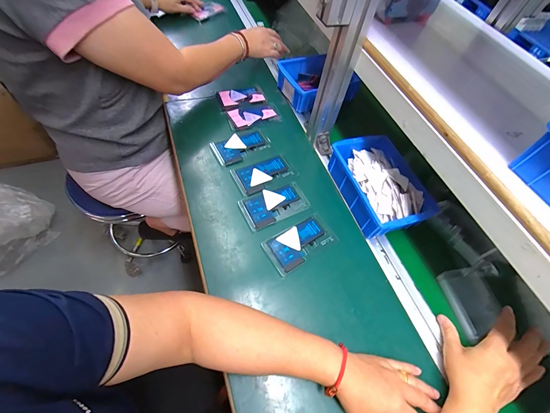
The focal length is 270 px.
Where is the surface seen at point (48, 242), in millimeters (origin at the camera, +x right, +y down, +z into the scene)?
(-964, 151, 1151)

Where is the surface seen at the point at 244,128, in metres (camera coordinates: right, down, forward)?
(-0.070, -0.179, 0.618)

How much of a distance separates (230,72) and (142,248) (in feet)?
2.468

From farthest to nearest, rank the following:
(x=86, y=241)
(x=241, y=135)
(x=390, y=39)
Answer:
1. (x=86, y=241)
2. (x=241, y=135)
3. (x=390, y=39)

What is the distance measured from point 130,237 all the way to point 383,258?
3.492 ft

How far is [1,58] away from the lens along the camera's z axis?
43.1 cm

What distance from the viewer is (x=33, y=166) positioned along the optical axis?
4.361 feet

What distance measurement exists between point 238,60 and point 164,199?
402 millimetres

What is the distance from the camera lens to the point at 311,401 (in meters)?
0.367

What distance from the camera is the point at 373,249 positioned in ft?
1.655

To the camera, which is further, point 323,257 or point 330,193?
point 330,193

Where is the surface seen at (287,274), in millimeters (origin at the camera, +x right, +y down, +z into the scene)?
(21, 114, 454)

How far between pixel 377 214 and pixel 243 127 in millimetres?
349

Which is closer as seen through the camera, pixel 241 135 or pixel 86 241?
pixel 241 135

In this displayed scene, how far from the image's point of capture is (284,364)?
0.341 meters

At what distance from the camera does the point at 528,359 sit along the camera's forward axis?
372mm

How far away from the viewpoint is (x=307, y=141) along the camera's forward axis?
643 millimetres

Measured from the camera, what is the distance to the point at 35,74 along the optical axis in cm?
46.4

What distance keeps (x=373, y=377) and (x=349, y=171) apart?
330 mm

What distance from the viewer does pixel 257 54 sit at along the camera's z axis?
69.9 centimetres

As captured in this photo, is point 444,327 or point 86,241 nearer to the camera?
point 444,327

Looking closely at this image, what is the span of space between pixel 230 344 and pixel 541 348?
1.410 ft

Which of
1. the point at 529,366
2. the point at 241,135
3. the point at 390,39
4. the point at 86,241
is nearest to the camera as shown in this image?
the point at 529,366
